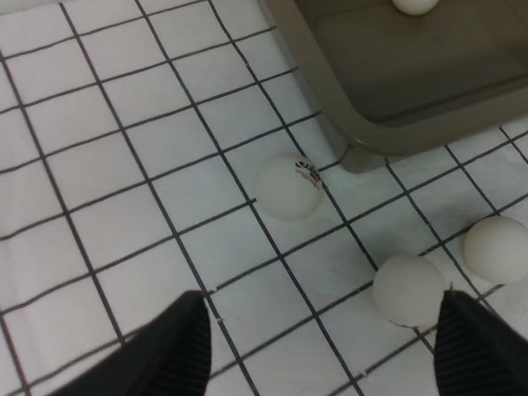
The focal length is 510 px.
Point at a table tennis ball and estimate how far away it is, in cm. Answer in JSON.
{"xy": [500, 249], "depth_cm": 29.8}
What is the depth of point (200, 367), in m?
0.107
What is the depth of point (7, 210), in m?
0.296
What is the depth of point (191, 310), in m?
0.103
